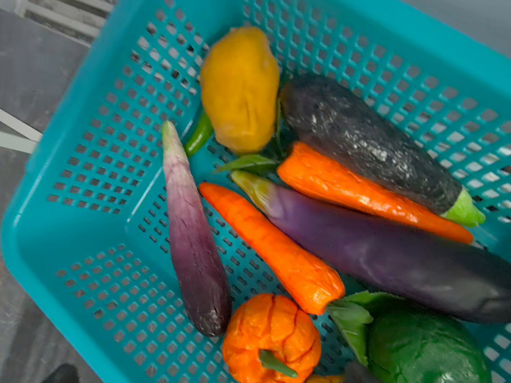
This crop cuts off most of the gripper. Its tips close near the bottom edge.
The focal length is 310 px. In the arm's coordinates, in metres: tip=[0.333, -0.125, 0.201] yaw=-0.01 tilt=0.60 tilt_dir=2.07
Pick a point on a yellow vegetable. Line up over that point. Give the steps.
Yellow vegetable: pixel (240, 67)
Going straight down, the gripper lands at: (274, 277)
Offset right in the image: about -0.013 m
Offset up in the image: about 0.145 m
Image right, in the arm's axes = (cos(yaw), sin(yaw)) = (cos(-0.01), sin(-0.01)) = (1.000, -0.010)
Image up, in the arm's axes = (-sin(yaw), cos(yaw)) = (0.010, 1.000)
Move = offset right * image right + offset up * image up = -0.013 * (1.000, -0.010) + 0.145 * (0.010, 1.000) = (-0.012, 0.145) m
Goal = tip + move = (0.333, -0.125) + (-0.012, 0.145) = (0.321, 0.020) m
Length of the move = sqrt((-0.012)^2 + 0.145^2) = 0.145 m
Already lined up (within 0.02 m)? 0.145 >= 0.02, so no
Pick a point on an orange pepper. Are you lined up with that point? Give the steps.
Orange pepper: pixel (271, 332)
Going straight down, the gripper lands at: (274, 277)
Offset right in the image: about 0.004 m
Offset up in the image: about -0.027 m
Image right, in the arm's axes = (cos(yaw), sin(yaw)) = (cos(-0.01), sin(-0.01)) = (1.000, -0.010)
Image up, in the arm's axes = (-sin(yaw), cos(yaw)) = (0.010, 1.000)
Move = offset right * image right + offset up * image up = 0.004 * (1.000, -0.010) + (-0.027) * (0.010, 1.000) = (0.004, -0.027) m
Goal = tip + move = (0.333, -0.125) + (0.004, -0.027) = (0.337, -0.152) m
Length of the move = sqrt(0.004^2 + (-0.027)^2) = 0.027 m
Lined up (within 0.02 m)? 0.027 >= 0.02, so no
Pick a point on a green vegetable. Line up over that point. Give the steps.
Green vegetable: pixel (428, 359)
Going straight down, the gripper lands at: (274, 277)
Offset right in the image: about 0.097 m
Offset up in the image: about -0.033 m
Image right, in the arm's axes = (cos(yaw), sin(yaw)) = (cos(-0.01), sin(-0.01)) = (1.000, -0.010)
Image up, in the arm's axes = (-sin(yaw), cos(yaw)) = (0.010, 1.000)
Move = offset right * image right + offset up * image up = 0.097 * (1.000, -0.010) + (-0.033) * (0.010, 1.000) = (0.097, -0.034) m
Goal = tip + move = (0.333, -0.125) + (0.097, -0.034) = (0.430, -0.159) m
Length of the move = sqrt(0.097^2 + (-0.034)^2) = 0.103 m
Already lined up (within 0.02 m)? 0.103 >= 0.02, so no
